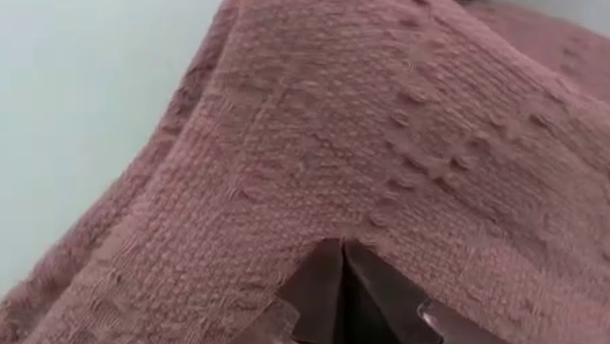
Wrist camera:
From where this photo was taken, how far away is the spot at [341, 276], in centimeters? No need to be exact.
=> The spot at [341, 276] sits about 9 centimeters away.
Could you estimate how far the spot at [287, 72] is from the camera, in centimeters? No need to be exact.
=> That's 11 centimeters.
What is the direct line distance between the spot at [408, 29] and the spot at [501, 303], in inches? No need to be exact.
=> About 3 inches.
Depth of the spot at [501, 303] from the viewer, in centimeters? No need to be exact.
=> Close to 12 centimeters.
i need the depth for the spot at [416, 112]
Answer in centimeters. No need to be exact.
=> Around 11 centimeters.
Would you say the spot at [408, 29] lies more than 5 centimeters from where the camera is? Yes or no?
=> yes
